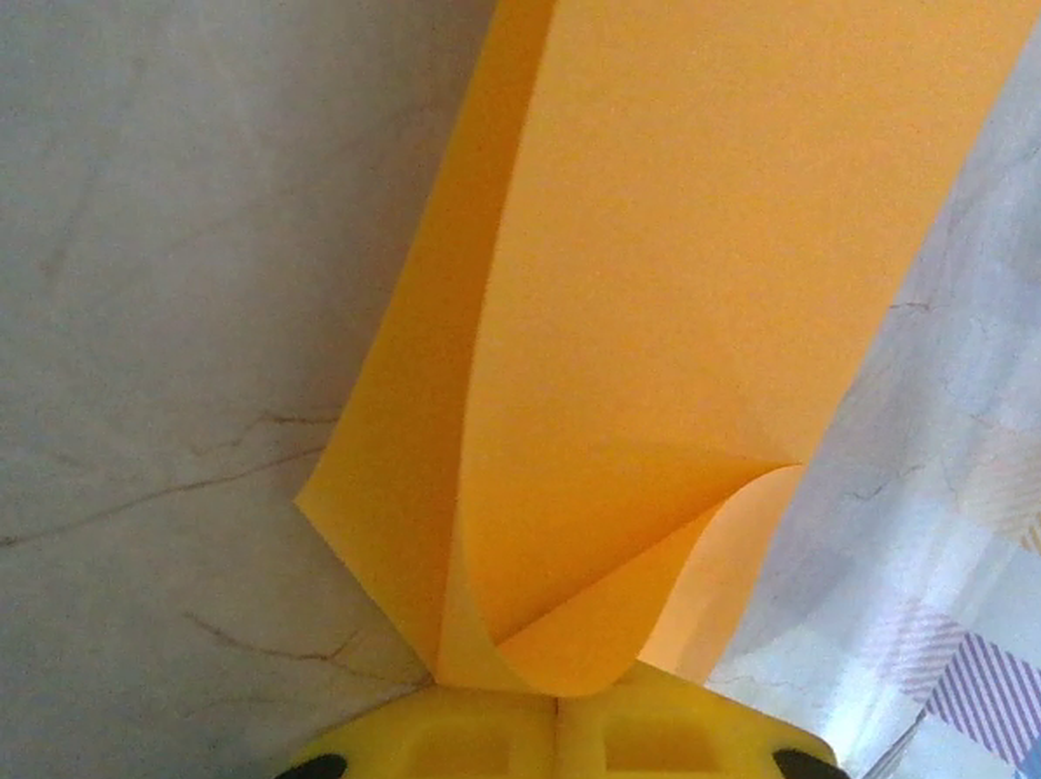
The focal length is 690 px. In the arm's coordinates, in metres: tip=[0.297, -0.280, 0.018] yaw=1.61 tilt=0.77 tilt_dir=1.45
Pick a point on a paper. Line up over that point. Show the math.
Paper: at (698, 314)
Where the gripper would land: (542, 669)
Error right in the image ≈ 0.025 m
Error up in the image ≈ 0.046 m
Image right, in the arm's axes = (cos(yaw), sin(yaw)) = (cos(1.61), sin(1.61)) = (-0.039, 0.999)
Image up, in the arm's axes = (-sin(yaw), cos(yaw)) = (-0.999, -0.039)
Move = error right × image right + error up × image up = 0.025 × (-0.039, 0.999) + 0.046 × (-0.999, -0.039) = (-0.047, 0.023) m
New position = tip + move = (0.297, -0.280) + (-0.047, 0.023) = (0.250, -0.257) m
Distance to move = √((-0.047)² + 0.023²) = 0.052 m
Lined up already (within 0.02 m)? 0.052 ≥ 0.02, so no
